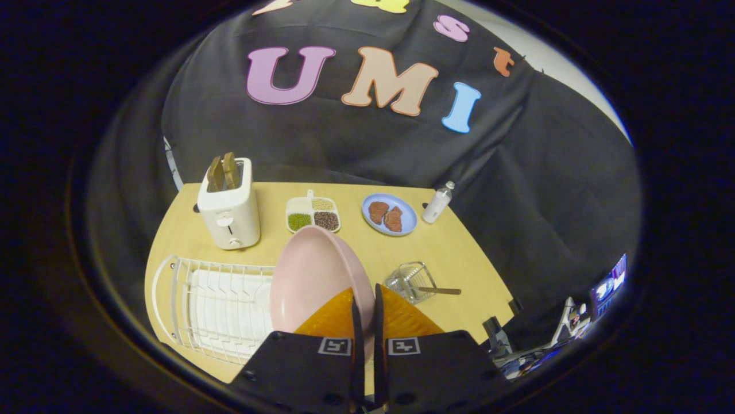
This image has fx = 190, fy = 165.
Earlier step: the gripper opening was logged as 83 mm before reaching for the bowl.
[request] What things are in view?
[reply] A toaster with bread, a dish rack, a bowl, a divided dish, a plate of food, a bottle, a clear container and letters on a dark backdrop are in view.
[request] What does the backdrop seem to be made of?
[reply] Black fabric
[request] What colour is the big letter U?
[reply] The big letter U is purple.
[request] I need to know which is nearer the camera, the spot at pixel (520, 172) or the spot at pixel (219, 281).
[reply] spot at pixel (219, 281)
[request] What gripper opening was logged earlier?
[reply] 83 mm
[request] Which would the camera see as farther away: the small white bottle at (437, 202) or the white toaster at (229, 210)?
[reply] small white bottle
